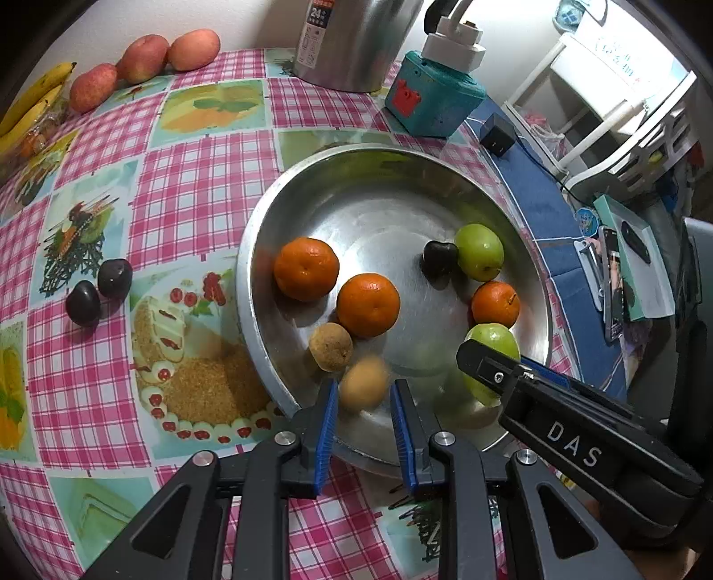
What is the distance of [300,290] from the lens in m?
0.14

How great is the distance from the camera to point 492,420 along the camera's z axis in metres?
0.16

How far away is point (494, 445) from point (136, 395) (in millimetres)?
217

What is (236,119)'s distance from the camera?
0.609 ft

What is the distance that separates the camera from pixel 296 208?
0.16 meters

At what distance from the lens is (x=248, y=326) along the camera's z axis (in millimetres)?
119

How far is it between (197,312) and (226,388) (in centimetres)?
4.8

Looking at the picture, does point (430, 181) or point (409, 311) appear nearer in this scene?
point (409, 311)

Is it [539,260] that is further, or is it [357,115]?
[539,260]

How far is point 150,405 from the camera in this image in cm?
11.7

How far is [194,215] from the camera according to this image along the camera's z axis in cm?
15.5

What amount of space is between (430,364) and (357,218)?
4.54 inches

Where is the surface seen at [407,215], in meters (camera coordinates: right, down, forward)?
(0.037, -0.079, 0.207)

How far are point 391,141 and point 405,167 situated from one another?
66mm

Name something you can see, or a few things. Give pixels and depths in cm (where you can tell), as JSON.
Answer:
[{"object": "dark plum", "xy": [440, 258], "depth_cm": 18.3}, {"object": "brown fruit", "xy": [331, 341], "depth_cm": 14.1}, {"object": "steel bowl", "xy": [263, 232], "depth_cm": 13.7}, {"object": "green fruit", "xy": [479, 251], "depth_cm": 17.6}, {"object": "steel kettle", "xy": [356, 40]}]

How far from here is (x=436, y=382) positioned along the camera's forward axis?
0.575 feet

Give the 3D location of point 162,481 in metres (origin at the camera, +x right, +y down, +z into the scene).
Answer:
(-0.115, 0.097, 0.105)

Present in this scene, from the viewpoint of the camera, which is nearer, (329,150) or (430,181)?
(329,150)
